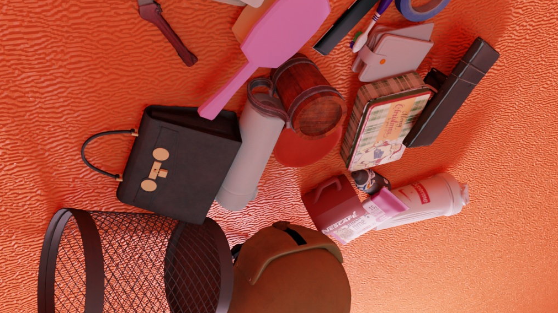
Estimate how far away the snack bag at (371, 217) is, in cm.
103.4
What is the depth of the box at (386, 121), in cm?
86.5
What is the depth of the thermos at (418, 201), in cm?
109.5
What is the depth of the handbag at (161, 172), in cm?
73.5
